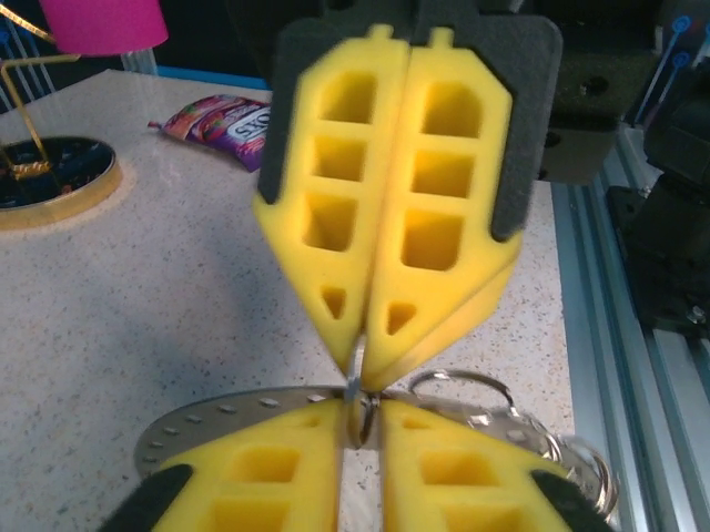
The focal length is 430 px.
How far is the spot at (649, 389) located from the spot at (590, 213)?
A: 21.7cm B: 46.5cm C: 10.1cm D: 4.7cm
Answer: A
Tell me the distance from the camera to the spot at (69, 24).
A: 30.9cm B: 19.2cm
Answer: A
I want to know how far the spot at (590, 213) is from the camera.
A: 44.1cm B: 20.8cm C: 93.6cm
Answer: A
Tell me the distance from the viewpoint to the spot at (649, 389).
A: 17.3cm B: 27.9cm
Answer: B
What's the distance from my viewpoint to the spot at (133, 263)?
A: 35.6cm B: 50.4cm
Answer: A
